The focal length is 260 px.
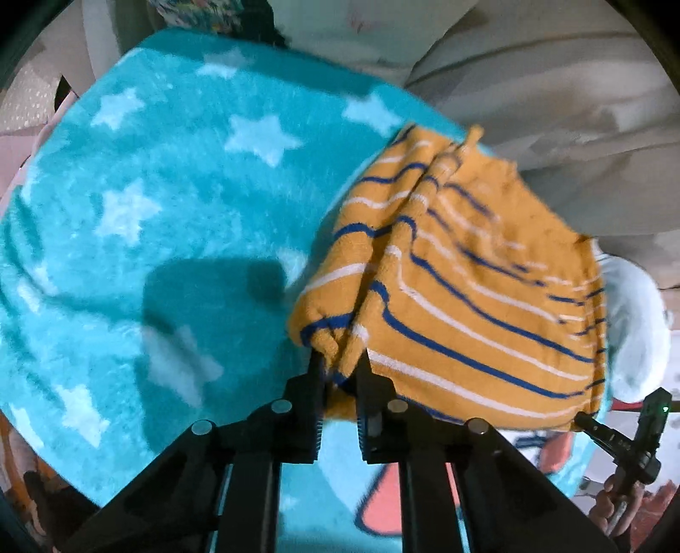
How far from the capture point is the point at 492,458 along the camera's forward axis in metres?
0.051

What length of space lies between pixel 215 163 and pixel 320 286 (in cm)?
12.1

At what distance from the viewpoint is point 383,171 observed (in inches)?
6.37

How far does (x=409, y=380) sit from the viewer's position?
141mm

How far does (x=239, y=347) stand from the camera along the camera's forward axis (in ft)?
0.490

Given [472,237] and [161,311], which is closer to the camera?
[161,311]

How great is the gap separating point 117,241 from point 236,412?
140 mm

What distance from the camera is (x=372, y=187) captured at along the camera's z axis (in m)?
0.153

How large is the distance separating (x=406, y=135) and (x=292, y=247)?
0.129 m

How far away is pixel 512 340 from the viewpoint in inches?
6.89

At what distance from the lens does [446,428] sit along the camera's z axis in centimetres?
6.8

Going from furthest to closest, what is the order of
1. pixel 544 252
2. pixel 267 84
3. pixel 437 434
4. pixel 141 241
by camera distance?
1. pixel 544 252
2. pixel 267 84
3. pixel 141 241
4. pixel 437 434

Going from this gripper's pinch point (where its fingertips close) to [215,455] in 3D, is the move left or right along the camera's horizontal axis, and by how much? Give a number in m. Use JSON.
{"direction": "left", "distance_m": 0.036}

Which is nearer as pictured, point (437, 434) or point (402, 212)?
point (437, 434)

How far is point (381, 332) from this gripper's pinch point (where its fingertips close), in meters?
0.028

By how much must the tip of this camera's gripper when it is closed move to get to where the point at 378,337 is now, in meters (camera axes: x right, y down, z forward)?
(0.021, -0.007, 0.012)

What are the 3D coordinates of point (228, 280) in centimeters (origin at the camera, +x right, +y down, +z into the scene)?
(-7.0, -0.4, 15.1)

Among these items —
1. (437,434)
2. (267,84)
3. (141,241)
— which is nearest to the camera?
(437,434)

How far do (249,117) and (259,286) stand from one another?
0.436 feet

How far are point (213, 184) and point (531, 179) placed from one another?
0.392m

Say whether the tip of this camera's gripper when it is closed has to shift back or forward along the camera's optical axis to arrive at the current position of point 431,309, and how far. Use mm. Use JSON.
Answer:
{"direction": "forward", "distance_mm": 30}

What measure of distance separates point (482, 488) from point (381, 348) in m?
0.101

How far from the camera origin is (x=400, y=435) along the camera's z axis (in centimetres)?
6.6

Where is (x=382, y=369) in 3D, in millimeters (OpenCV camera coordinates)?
(23, 46, 139)

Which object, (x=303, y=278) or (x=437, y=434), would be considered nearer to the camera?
(x=437, y=434)

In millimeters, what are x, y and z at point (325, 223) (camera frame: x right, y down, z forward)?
(-10, -43, 174)

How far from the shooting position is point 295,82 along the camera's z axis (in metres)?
0.178
